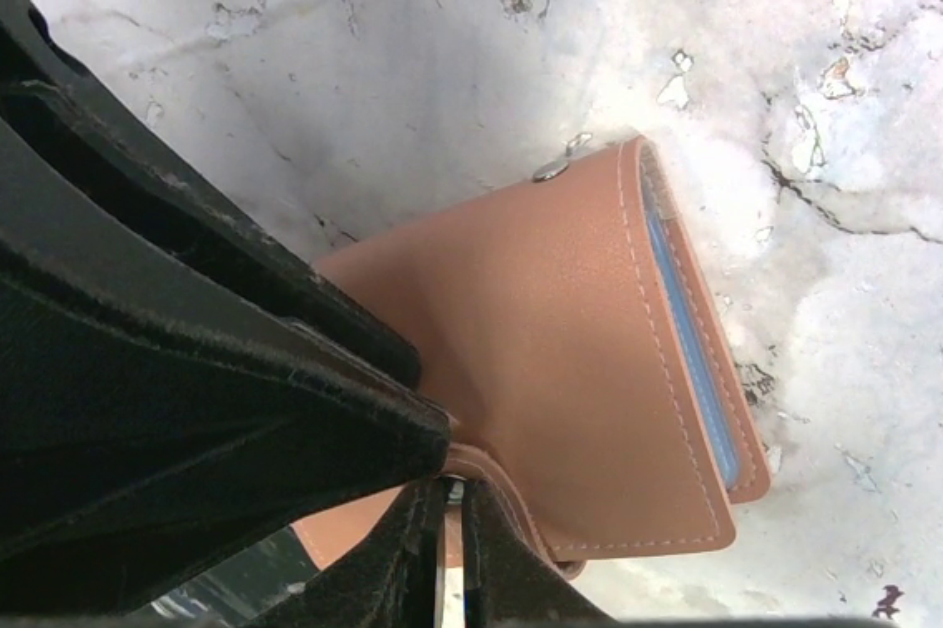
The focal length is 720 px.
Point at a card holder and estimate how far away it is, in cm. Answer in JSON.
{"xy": [570, 367], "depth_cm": 12.8}
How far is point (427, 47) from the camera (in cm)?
12.8
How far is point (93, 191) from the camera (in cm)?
9.2
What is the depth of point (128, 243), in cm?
7.8
